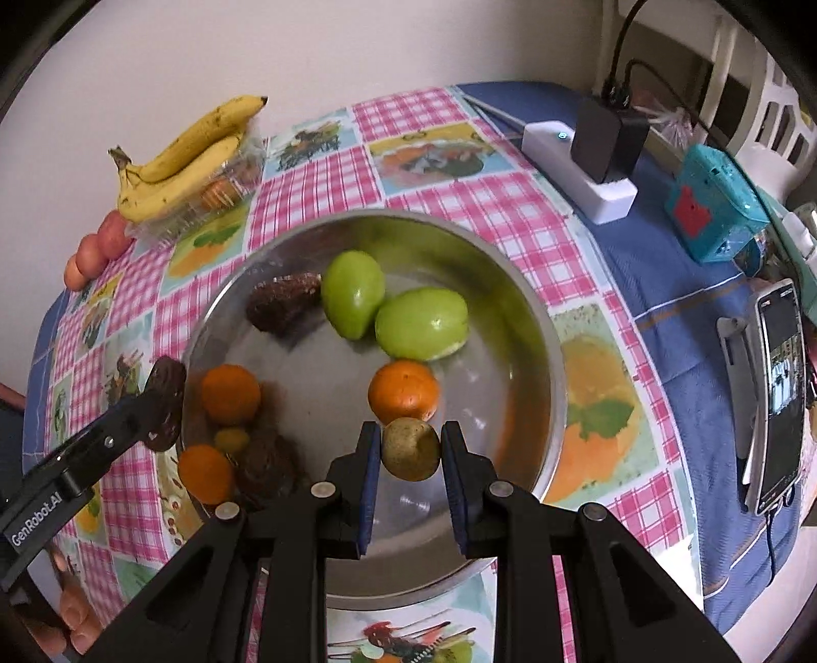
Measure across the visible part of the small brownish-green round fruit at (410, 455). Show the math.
True span ~ 2.6 cm
Opposite edges: (410, 417), (410, 482)
Span in pixels = 482 - 417 = 65 px
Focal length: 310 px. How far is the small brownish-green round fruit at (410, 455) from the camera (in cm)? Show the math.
Distance from the camera = focal length * true span / span in pixels = 310 * 2.6 / 65 = 12.4 cm
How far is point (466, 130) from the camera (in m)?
0.272
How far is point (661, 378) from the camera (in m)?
0.155
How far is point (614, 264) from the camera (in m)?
0.185
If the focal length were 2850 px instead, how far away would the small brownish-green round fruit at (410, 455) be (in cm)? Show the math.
Distance from the camera = focal length * true span / span in pixels = 2850 * 2.6 / 65 = 114.0 cm
